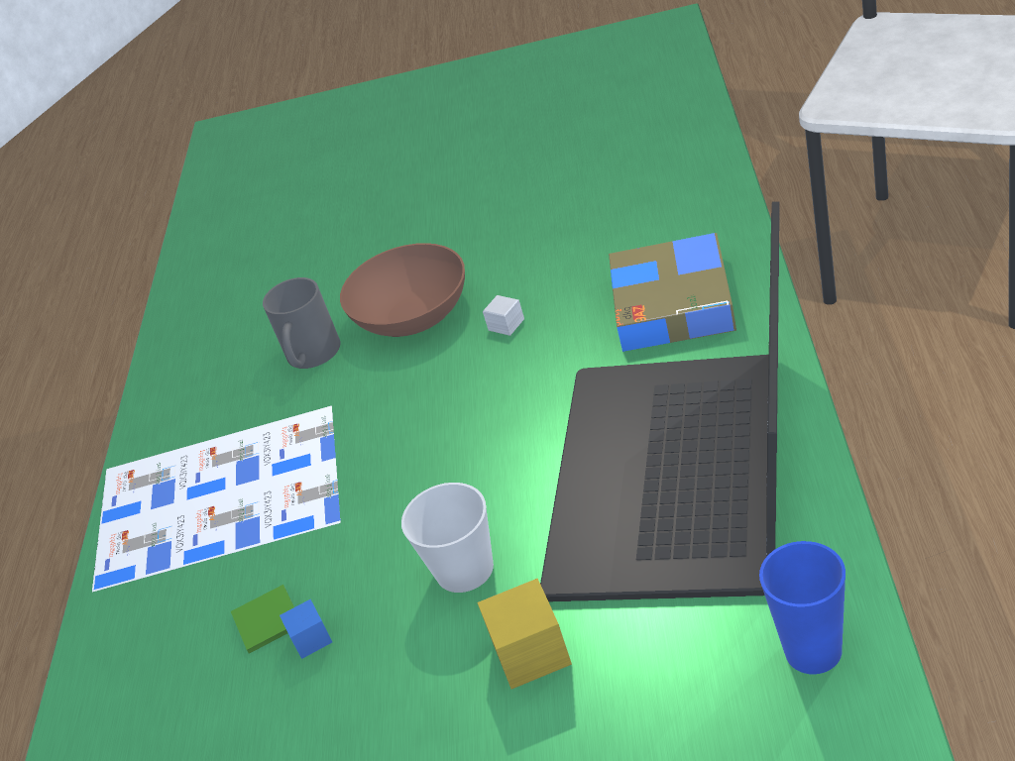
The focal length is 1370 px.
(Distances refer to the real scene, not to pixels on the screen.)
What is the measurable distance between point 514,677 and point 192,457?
58.8 cm

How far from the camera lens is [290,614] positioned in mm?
1415

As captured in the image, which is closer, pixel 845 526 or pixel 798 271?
pixel 845 526

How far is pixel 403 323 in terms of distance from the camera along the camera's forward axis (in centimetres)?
172.2

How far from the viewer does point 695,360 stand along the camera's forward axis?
1.601m

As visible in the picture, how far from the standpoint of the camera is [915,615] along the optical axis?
226.1cm

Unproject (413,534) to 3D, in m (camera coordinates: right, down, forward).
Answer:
(-0.097, 0.160, 1.420)

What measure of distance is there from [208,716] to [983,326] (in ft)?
6.233

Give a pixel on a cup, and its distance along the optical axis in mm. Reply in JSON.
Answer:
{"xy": [803, 584], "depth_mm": 1258}

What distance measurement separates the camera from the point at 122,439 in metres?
1.763

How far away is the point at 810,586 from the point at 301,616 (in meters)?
0.517

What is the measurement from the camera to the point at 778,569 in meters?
1.240

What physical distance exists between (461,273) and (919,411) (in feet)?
3.900

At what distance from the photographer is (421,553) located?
4.557 feet

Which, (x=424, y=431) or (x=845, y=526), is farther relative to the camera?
(x=424, y=431)

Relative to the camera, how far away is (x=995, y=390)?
2.598 m

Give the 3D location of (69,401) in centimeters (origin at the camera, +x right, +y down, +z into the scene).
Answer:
(-105.0, 5.1, 327.6)

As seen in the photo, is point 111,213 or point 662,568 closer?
point 662,568
